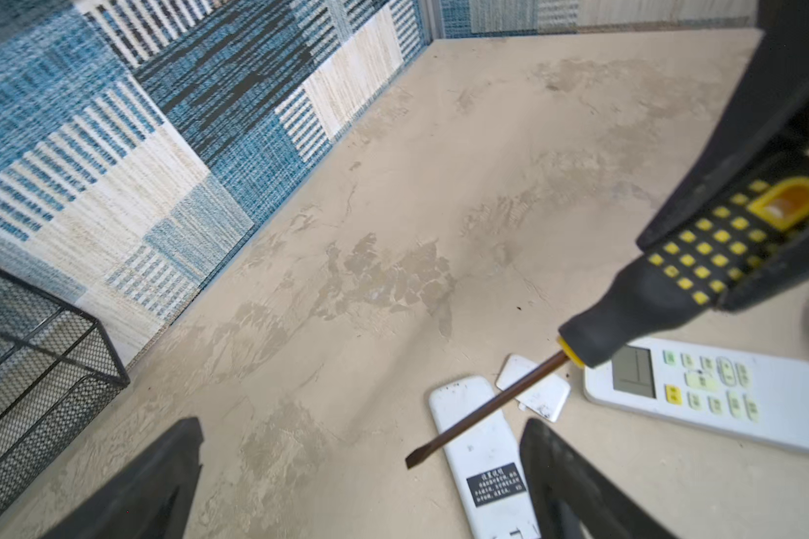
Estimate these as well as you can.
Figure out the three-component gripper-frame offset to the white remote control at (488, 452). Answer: 0.102 metres to the right, 0.156 metres down and 0.097 metres forward
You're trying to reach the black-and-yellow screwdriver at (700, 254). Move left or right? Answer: right
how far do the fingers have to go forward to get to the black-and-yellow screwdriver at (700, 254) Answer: roughly 0.033 metres
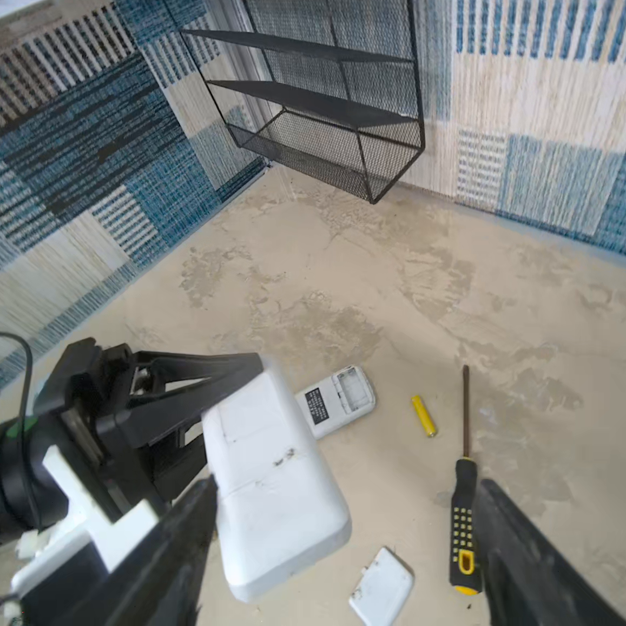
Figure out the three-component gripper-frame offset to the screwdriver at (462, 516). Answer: 0.100 metres to the right, 0.200 metres down and 0.131 metres forward
